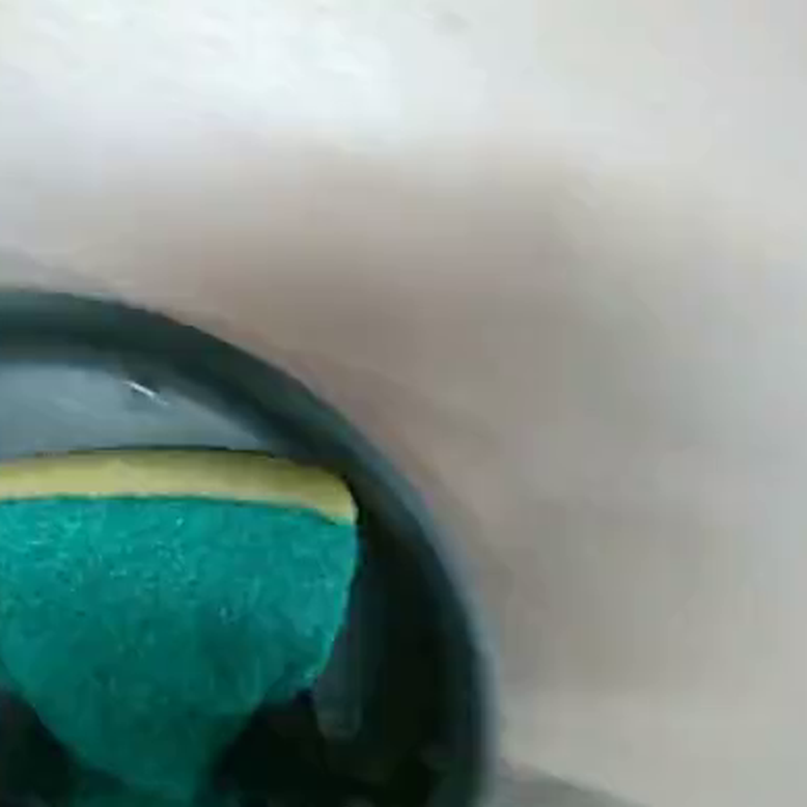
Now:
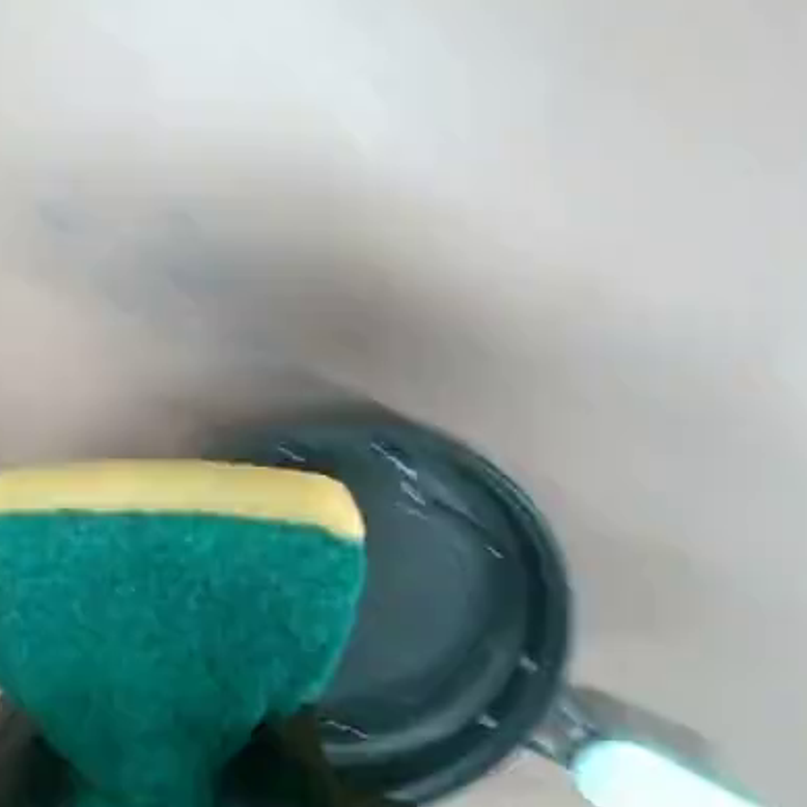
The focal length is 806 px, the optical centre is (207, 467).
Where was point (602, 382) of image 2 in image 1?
[513, 219]
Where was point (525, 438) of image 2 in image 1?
[384, 345]
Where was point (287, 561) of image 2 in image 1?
moved
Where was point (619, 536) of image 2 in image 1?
[586, 519]
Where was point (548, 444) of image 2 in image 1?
[428, 353]
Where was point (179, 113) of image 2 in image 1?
out of view
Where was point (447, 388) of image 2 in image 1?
[223, 262]
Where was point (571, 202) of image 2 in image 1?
out of view
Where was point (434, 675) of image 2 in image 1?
hidden
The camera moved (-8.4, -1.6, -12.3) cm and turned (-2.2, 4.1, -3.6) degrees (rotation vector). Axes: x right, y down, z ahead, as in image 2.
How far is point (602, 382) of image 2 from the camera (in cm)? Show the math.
In image 1: (513, 219)
Lens distortion: small
Corrected for the turn = (513, 219) rotated by (2.2, -4.1, 3.6) degrees = (467, 209)
Disparity in y = 209 - 382 = -173 px
Pixels from centre = 209 - 467 = -258 px
Depth = (focal length · move down - pixels from centre · move ahead) / disparity = (806 · (-1.6) - (-258) · (-12.3)) / (-173) = (-1289.6 - 3173.4) / (-173) = -4463 / (-173) = 25.8 cm
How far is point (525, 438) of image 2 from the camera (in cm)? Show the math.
In image 1: (384, 345)
Lens distortion: small
Corrected for the turn = (384, 345) rotated by (2.2, -4.1, 3.6) degrees = (334, 325)
Disparity in x = 334 - 525 = -191 px
Pixels from centre = 334 - 207 = 127 px
Depth = (focal length · move right - pixels from centre · move ahead) / disparity = (806 · (-8.4) - 127 · (-12.3)) / (-191) = (-6770.4 - (-1562.1)) / (-191) = -5208.3 / (-191) = 27.3 cm
